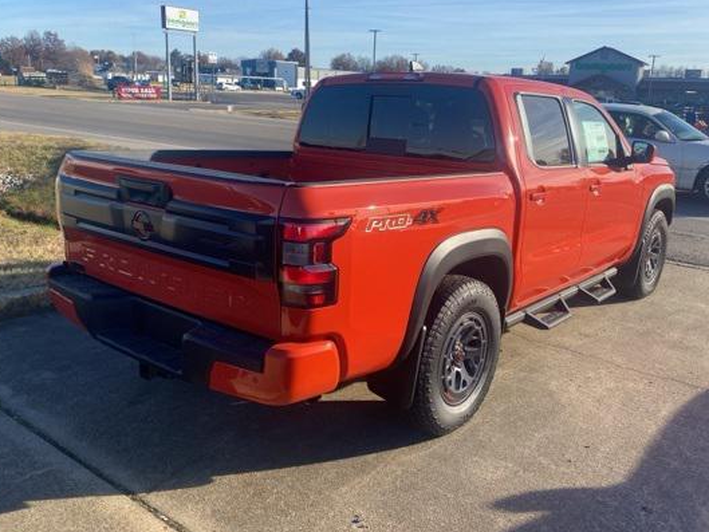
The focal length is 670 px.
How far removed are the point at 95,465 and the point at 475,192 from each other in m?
2.39

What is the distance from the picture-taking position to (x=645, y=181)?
580cm

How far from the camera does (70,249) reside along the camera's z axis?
13.3 ft

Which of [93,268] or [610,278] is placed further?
[610,278]

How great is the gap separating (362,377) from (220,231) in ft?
3.20

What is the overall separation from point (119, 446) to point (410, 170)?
7.75 ft

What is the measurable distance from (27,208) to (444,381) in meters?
6.62

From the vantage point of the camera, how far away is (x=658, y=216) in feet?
20.7

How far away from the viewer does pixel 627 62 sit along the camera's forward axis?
51.2 metres

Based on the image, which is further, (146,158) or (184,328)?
(146,158)

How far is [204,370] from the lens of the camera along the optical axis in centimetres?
299

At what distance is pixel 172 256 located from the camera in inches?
126

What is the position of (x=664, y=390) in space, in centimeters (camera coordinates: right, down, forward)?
(206, 83, 441)

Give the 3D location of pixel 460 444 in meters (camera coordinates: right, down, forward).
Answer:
(0.59, 0.98, 3.69)

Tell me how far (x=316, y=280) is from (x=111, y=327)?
1435 mm

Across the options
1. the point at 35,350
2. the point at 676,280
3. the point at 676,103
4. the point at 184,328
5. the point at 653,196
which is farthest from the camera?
the point at 676,103

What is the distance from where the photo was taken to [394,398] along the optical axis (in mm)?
3517

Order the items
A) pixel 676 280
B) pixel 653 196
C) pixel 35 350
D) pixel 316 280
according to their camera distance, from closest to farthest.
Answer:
1. pixel 316 280
2. pixel 35 350
3. pixel 653 196
4. pixel 676 280

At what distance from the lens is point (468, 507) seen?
312cm

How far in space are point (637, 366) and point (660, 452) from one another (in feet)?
4.11

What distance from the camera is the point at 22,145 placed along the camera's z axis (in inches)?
511

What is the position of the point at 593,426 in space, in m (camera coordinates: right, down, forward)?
(1.40, 0.94, 3.91)

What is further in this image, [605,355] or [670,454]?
[605,355]
